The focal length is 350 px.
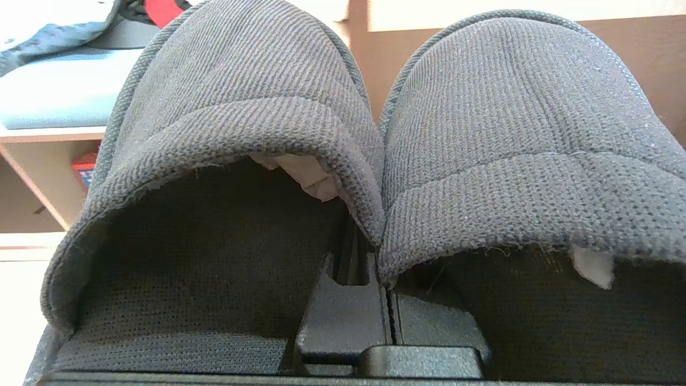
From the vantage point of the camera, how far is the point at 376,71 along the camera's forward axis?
2.104 feet

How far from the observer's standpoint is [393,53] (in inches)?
24.83

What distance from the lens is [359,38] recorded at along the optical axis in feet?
1.997

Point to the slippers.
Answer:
(375,134)
